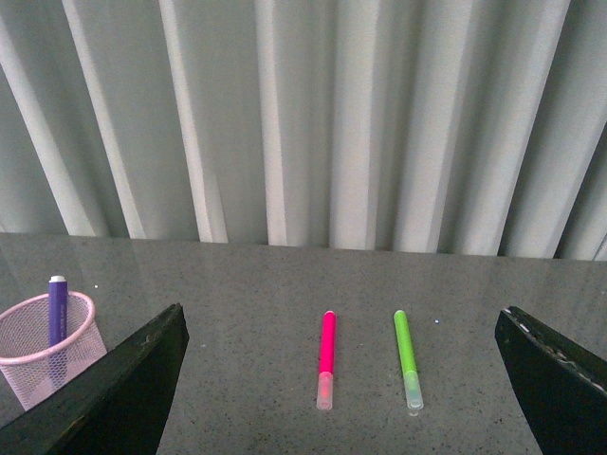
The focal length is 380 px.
Question: Find the magenta-pink marker. Give the pixel, then the depth in inches.
Answer: (326, 356), 16.4 in

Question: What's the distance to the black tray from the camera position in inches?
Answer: no black tray in this image

Question: what depth is the surface at (238, 322) at
Answer in inches.
Answer: approx. 19.2 in

Question: Which one is deeper in the image, the surface at (37, 348) or the surface at (402, 154)?
Answer: the surface at (402, 154)

